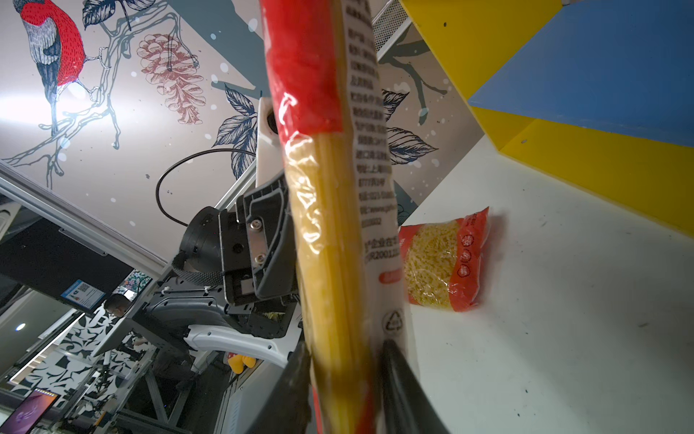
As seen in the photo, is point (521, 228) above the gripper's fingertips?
Yes.
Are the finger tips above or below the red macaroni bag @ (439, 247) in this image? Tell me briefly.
The finger tips appear below the red macaroni bag @ (439, 247) in the image.
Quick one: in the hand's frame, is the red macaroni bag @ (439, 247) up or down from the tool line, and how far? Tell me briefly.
Move 6.5 inches down.
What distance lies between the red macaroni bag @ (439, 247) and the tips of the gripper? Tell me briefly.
Around 15.4 inches, I'd say.
